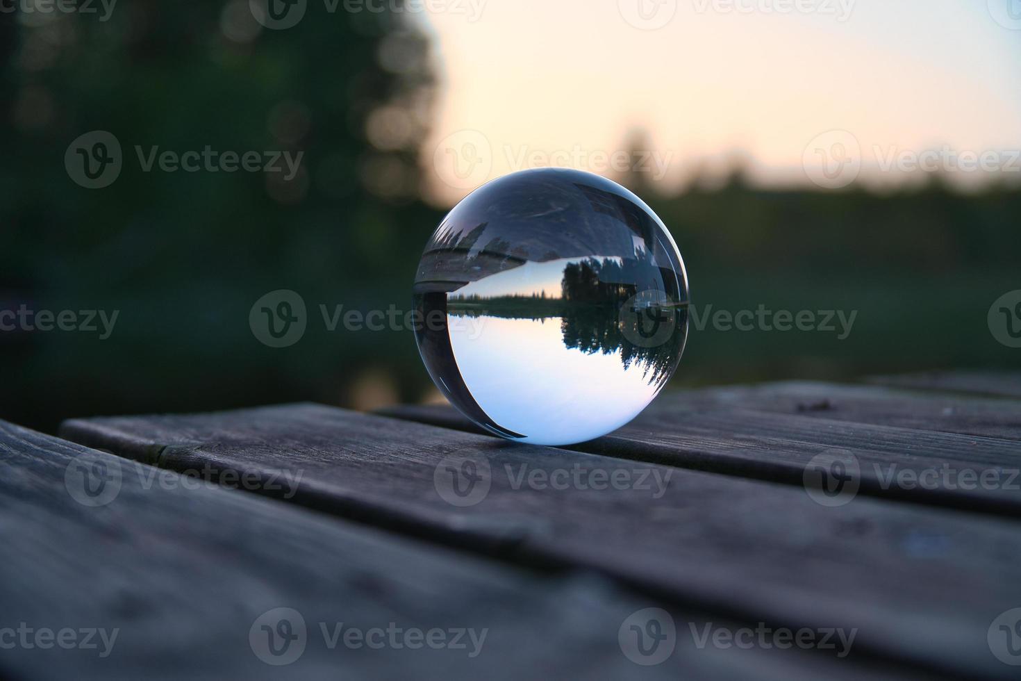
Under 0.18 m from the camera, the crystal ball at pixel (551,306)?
No

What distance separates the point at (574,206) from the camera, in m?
Roughly 0.355 m.

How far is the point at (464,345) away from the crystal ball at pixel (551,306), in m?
approx 0.029 m

